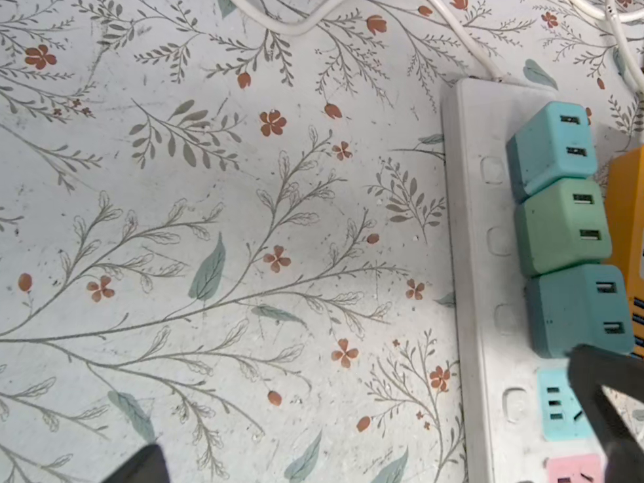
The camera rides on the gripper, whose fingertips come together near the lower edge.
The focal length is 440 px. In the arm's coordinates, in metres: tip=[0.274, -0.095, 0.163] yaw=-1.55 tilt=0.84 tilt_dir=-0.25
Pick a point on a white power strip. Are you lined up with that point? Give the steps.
White power strip: pixel (467, 258)
Going straight down, the gripper lands at: (302, 414)
Gap right in the picture ≈ 0.087 m
Gap up in the picture ≈ 0.079 m
Picture right, in the arm's axes = (cos(yaw), sin(yaw)) = (cos(-1.55), sin(-1.55)) = (0.021, -1.000)
Picture up, in the arm's axes = (-sin(yaw), cos(yaw)) = (1.000, 0.021)
Move = gap right × picture right + gap up × picture up = 0.087 × (0.021, -1.000) + 0.079 × (1.000, 0.021) = (0.081, -0.085) m
Goal = tip + move = (0.274, -0.095) + (0.081, -0.085) = (0.355, -0.180) m
Length of the move = √(0.081² + (-0.085)²) = 0.117 m
Lined up (within 0.02 m)? 0.117 ≥ 0.02, so no
